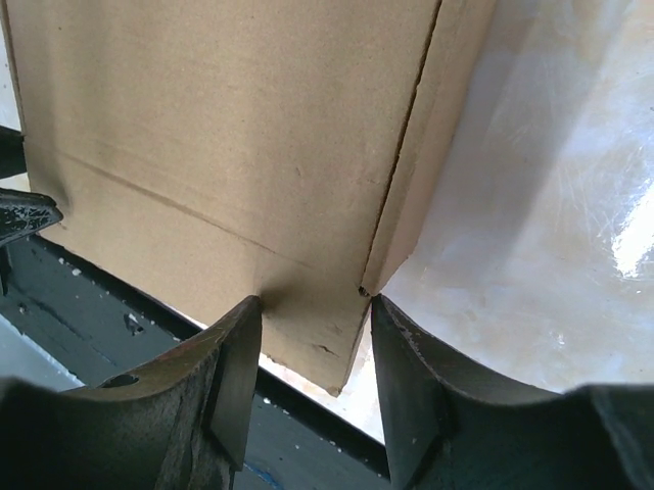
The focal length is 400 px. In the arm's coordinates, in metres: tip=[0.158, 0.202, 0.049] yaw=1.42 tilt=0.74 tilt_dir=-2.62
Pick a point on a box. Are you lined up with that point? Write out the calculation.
Box: pixel (228, 150)
Where the gripper would land if lowered vertically: (316, 302)
Error right in the image ≈ -0.026 m
Error up in the image ≈ 0.055 m
Image right, in the arm's axes = (cos(yaw), sin(yaw)) = (cos(1.42), sin(1.42)) = (0.150, 0.989)
Image up, in the arm's axes = (-sin(yaw), cos(yaw)) = (-0.989, 0.150)
Move = error right × image right + error up × image up = -0.026 × (0.150, 0.989) + 0.055 × (-0.989, 0.150) = (-0.058, -0.017) m
Goal = tip + move = (0.158, 0.202) + (-0.058, -0.017) = (0.100, 0.185) m
Length of the move = √((-0.058)² + (-0.017)²) = 0.060 m
Lined up (within 0.02 m)? 0.060 ≥ 0.02, so no
